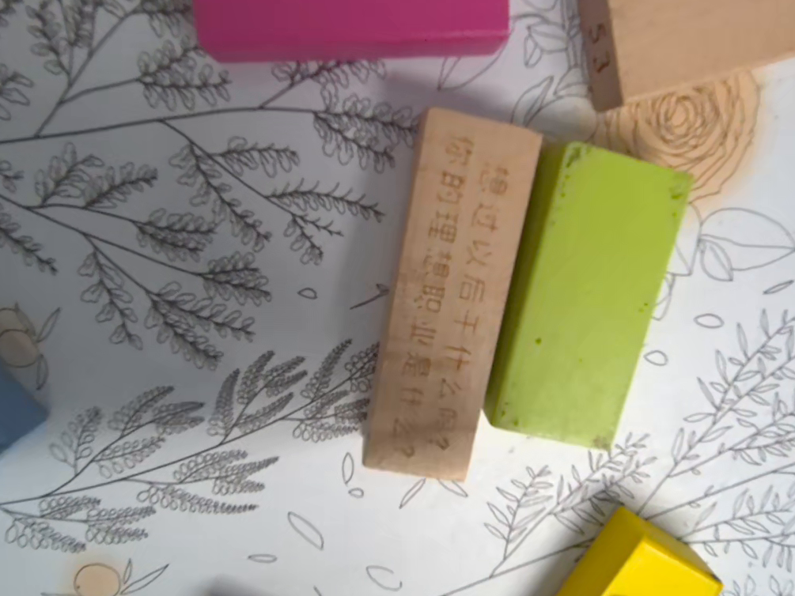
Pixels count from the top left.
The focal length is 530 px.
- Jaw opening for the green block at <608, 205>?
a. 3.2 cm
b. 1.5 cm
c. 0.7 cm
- a
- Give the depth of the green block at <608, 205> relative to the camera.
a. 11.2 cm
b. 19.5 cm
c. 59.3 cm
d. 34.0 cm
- a
